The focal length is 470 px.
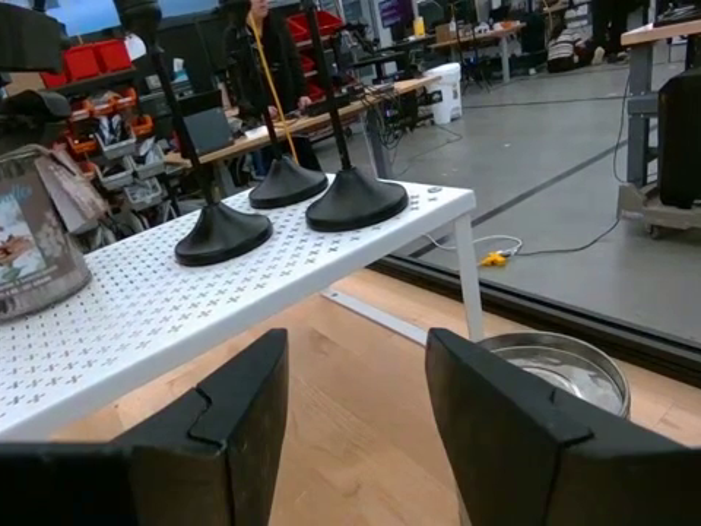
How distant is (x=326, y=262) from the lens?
0.255m

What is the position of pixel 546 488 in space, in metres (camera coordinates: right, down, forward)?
(0.025, 0.029, 0.063)

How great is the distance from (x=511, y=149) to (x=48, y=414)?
13.578 ft

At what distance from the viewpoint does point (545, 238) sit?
2419 millimetres

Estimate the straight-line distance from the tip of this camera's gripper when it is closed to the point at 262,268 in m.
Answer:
0.165

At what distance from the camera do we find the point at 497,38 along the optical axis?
6.008 meters

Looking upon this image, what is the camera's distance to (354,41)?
345.2 centimetres

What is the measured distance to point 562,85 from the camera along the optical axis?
5.674m

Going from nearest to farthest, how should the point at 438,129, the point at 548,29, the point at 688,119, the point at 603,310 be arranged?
1. the point at 603,310
2. the point at 688,119
3. the point at 438,129
4. the point at 548,29

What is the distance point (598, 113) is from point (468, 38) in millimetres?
1940

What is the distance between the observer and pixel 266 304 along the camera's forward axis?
0.234 metres

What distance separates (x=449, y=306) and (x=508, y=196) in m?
2.773

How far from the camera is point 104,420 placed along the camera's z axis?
387 mm

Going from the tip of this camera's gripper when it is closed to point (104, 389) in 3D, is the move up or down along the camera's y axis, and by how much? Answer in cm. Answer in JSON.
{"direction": "down", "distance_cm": 3.5}

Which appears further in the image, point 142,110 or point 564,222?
point 564,222

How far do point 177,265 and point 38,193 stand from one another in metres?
0.093

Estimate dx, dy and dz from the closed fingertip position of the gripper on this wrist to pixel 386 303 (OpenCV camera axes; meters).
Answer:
(0.033, 0.021, 0.365)

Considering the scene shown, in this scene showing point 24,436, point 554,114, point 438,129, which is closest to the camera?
point 24,436

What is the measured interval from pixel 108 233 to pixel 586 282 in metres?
2.099

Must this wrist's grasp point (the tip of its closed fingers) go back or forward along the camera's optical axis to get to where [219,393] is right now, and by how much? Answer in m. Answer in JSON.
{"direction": "back", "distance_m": 0.039}

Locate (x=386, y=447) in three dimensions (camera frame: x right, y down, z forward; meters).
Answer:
(0.022, 0.119, 0.307)

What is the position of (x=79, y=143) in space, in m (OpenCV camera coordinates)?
(-1.193, -0.525, 1.973)

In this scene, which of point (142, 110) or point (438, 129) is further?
point (438, 129)

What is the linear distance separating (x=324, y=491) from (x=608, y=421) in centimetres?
25.3

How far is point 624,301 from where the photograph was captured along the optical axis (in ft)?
5.973

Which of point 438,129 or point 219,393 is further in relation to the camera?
point 438,129

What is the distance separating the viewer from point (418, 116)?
192.40 inches
